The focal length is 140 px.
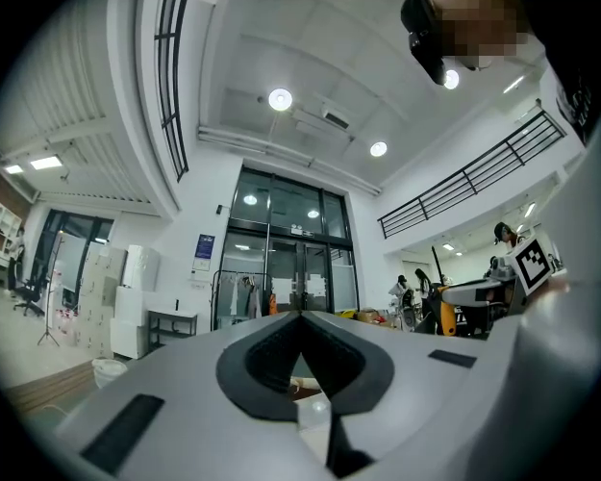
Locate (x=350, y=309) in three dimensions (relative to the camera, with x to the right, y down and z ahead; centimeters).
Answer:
(134.3, 184.7, 357.0)

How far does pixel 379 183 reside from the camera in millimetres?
5289

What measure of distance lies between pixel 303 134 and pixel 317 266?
13.121 feet

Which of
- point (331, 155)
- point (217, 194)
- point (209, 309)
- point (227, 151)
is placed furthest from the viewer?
point (331, 155)

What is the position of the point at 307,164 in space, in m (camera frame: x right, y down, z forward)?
(0.201, -2.243, 4.021)

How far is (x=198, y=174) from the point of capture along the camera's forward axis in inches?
107.27

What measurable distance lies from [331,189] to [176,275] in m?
4.737

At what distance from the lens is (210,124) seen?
9.664ft

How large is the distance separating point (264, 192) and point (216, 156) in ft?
5.193

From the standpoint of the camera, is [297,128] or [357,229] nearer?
[297,128]

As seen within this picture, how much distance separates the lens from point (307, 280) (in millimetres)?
3345

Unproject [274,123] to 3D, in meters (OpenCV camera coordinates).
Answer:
(-0.690, -3.146, 3.256)

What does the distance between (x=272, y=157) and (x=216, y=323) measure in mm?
4292

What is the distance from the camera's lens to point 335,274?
375.4 centimetres

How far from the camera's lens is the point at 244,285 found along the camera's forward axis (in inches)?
95.79

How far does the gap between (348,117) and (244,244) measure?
13.725 feet

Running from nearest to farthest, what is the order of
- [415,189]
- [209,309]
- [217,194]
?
1. [209,309]
2. [217,194]
3. [415,189]

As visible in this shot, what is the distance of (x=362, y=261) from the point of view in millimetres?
3877

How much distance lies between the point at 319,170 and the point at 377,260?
3312 millimetres

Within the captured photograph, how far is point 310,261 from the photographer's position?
11.689ft

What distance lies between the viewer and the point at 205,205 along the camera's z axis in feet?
8.534

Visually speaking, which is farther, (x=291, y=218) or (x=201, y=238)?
(x=291, y=218)

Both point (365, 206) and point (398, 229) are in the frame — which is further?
point (365, 206)
